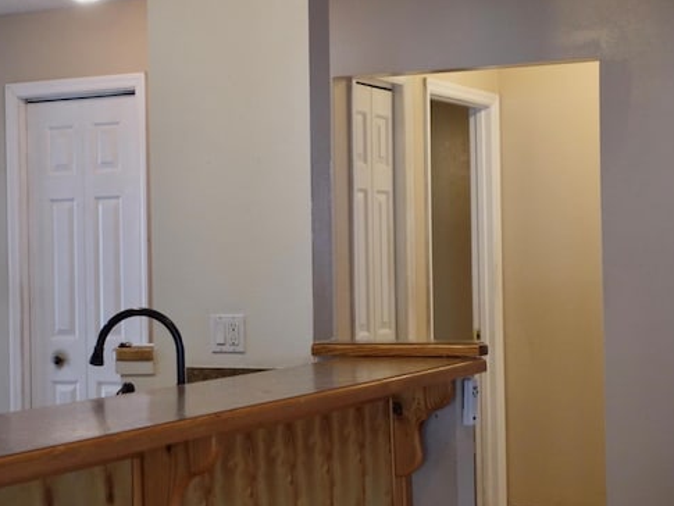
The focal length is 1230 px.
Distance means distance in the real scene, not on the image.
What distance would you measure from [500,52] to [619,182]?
657 millimetres

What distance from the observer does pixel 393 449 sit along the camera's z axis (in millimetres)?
2933

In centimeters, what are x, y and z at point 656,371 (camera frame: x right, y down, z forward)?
(114, 42, 440)

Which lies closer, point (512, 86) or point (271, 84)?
point (271, 84)

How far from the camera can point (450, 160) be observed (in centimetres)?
619

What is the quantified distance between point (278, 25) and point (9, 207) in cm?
258

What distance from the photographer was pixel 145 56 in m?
5.25

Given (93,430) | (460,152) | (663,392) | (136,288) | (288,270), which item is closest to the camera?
(93,430)

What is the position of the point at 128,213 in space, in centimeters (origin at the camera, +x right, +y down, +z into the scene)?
(-90, -17, 528)

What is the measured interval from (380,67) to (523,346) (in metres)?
1.83

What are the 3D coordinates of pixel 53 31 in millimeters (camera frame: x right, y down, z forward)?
(-1251, -978, 5388)

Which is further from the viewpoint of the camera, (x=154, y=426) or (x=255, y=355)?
(x=255, y=355)

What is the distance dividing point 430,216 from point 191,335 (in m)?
2.38

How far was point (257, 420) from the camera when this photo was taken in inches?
81.5

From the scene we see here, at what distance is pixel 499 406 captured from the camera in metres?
5.95

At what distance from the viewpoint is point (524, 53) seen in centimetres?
456

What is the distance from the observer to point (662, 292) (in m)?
4.39

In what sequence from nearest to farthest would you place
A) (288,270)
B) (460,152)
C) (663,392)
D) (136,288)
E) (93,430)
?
(93,430) → (288,270) → (663,392) → (136,288) → (460,152)

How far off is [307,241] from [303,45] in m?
0.51

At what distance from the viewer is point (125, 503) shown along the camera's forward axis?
1.99 m

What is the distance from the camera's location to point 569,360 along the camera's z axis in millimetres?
5915

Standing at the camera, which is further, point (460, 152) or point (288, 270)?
point (460, 152)

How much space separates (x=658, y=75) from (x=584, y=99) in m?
1.53
